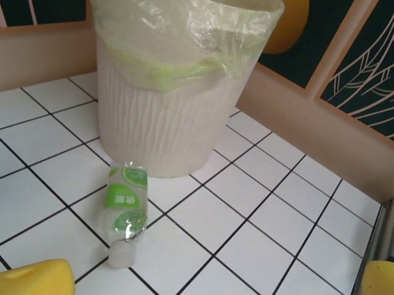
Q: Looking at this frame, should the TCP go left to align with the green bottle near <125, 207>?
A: yes
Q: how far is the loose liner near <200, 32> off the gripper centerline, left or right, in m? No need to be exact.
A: left 0.02 meters
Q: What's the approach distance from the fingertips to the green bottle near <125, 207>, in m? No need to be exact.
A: 0.25 meters
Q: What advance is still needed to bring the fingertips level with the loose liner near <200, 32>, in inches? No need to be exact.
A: 11 inches
